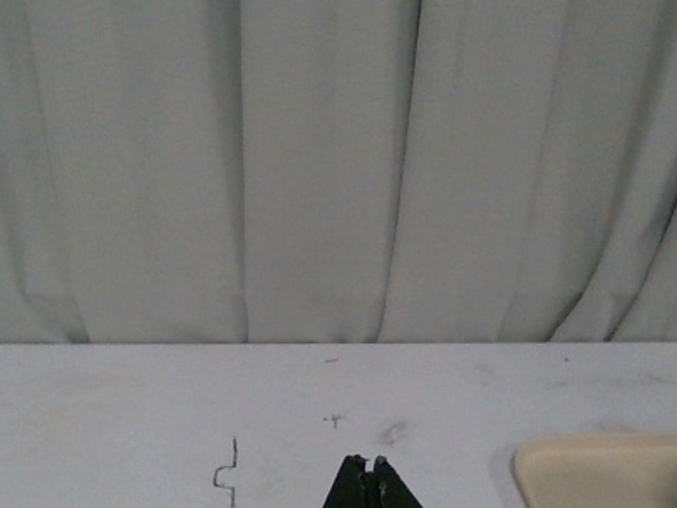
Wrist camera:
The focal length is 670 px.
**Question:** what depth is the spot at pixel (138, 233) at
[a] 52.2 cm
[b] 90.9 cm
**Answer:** a

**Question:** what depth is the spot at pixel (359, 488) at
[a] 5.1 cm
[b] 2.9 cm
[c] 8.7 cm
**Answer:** c

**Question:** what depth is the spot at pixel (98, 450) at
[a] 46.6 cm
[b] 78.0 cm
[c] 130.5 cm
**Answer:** a

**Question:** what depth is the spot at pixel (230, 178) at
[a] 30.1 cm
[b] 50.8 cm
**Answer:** b

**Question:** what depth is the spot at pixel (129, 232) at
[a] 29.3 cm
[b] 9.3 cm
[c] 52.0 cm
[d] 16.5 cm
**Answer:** c

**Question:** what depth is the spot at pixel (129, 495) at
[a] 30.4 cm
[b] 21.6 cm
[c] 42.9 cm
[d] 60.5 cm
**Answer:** c

